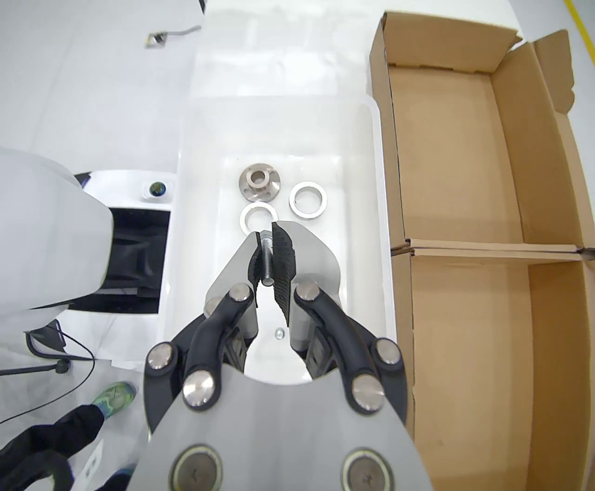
**Checking: how far is the flanged metal hub @ (259, 182) from my camera right now?**
The flanged metal hub @ (259, 182) appears at a camera distance of 29.8 cm.

**Is the camera more than 16 cm away from point (205, 46)? Reply YES or NO.**
YES.

**Depth to point (102, 282), please.**
Point (102, 282) sits 34.0 cm from the camera.

